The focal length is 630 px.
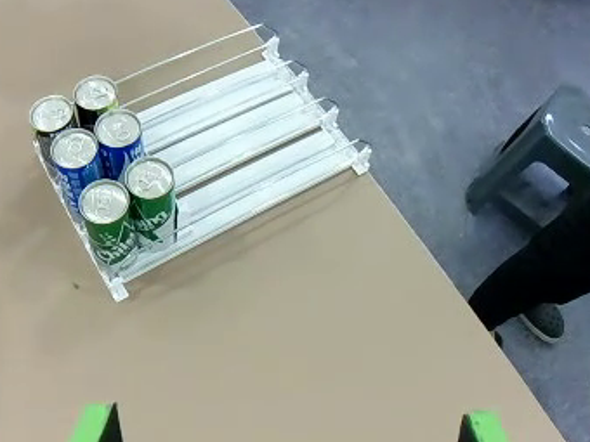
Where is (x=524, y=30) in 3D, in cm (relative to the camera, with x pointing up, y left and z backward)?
(78.3, -93.8, -236.0)

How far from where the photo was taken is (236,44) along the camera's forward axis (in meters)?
0.921

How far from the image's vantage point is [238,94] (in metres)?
0.870

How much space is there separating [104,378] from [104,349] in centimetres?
3.5

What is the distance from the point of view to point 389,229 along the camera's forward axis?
81.0cm

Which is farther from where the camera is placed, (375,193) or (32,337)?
(375,193)

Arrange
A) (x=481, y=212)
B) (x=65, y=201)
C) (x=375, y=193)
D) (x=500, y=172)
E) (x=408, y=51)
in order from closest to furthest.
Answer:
(x=65, y=201) < (x=375, y=193) < (x=500, y=172) < (x=481, y=212) < (x=408, y=51)

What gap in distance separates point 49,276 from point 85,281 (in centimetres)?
4.7

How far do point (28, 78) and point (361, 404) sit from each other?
647mm

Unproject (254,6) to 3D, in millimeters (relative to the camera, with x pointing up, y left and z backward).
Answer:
(778, 144, -2167)

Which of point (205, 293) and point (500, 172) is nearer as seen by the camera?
point (205, 293)

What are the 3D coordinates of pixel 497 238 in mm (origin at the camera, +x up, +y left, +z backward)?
(-50, -630, -1880)

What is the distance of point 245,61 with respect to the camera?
2.974ft

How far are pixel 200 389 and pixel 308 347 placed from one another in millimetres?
134

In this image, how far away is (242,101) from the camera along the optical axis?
0.865 metres

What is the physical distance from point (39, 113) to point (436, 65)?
176.2 cm

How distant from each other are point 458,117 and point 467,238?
46.5 cm

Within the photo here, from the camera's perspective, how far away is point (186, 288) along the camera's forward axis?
732 millimetres

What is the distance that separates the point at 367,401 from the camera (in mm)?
701

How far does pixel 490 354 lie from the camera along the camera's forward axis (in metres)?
0.751

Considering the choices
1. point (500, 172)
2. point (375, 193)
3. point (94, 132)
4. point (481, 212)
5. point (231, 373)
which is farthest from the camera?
point (481, 212)

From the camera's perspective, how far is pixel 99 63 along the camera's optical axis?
2.860 ft

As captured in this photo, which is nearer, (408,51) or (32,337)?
(32,337)
